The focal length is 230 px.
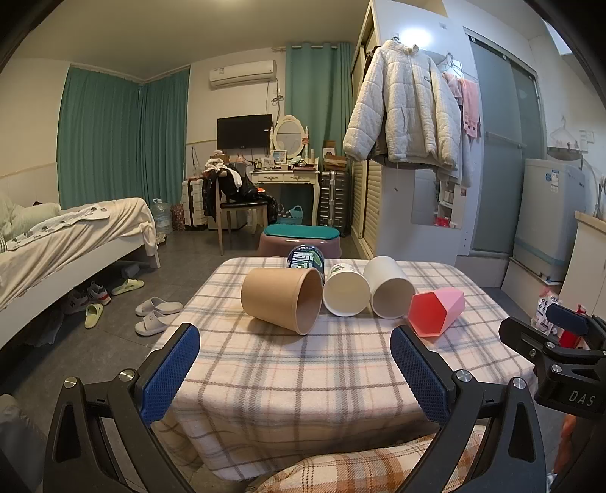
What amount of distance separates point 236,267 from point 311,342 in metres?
0.277

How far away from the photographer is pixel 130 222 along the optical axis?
1303 millimetres

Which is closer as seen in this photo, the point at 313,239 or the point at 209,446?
the point at 209,446

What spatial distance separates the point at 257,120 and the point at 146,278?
2.202 metres

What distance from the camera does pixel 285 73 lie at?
7.331 ft

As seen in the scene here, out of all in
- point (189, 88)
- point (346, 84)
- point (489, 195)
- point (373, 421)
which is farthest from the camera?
point (189, 88)

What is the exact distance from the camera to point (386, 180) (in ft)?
3.918

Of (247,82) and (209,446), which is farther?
(247,82)

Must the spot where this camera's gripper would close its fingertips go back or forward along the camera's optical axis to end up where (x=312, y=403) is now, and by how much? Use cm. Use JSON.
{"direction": "forward", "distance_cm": 6.9}

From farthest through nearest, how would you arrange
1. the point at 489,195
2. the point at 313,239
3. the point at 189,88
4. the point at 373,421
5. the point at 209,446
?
the point at 189,88
the point at 489,195
the point at 313,239
the point at 209,446
the point at 373,421

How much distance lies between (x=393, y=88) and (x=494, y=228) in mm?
1217

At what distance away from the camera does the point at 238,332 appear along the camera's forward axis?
0.304 metres

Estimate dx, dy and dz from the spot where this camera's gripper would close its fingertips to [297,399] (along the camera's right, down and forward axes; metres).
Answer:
(0.004, 0.106, 0.073)

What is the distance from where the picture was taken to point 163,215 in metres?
2.558

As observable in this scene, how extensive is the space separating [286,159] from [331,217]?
2.932 feet

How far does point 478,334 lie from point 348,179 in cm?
229.7

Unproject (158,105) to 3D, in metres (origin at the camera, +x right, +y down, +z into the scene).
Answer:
(-2.106, -2.380, 2.579)

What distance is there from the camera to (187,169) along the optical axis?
9.529ft

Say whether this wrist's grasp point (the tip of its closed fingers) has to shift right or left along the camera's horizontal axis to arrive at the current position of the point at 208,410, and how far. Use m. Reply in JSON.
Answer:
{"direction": "left", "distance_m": 0.089}

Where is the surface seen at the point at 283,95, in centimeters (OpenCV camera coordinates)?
(-13.3, -203.9, 239.0)

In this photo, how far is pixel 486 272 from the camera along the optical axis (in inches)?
52.91

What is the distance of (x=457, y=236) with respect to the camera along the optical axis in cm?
126.3

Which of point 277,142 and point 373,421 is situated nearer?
point 373,421

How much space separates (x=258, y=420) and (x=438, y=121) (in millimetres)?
1328

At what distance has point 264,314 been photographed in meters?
0.300

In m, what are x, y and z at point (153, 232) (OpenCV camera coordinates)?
(-1.070, -0.204, 1.534)

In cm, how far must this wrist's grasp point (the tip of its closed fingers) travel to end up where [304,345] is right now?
17.1
